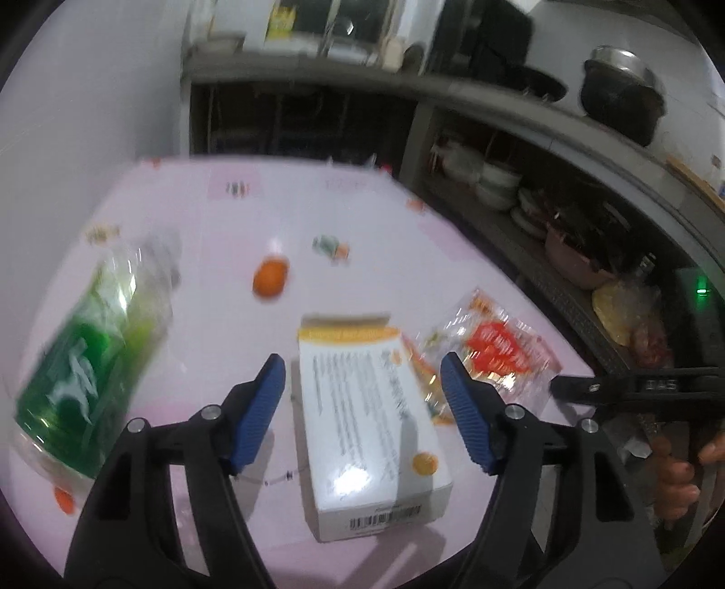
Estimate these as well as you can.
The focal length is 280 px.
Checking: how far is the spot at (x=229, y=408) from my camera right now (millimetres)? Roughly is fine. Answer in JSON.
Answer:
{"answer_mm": 76}
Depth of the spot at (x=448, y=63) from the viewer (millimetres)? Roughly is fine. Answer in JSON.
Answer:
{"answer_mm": 1088}
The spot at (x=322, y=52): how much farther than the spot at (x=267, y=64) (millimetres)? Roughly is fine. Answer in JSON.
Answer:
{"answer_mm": 339}
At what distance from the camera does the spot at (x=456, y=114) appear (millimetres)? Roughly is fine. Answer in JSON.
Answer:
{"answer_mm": 939}
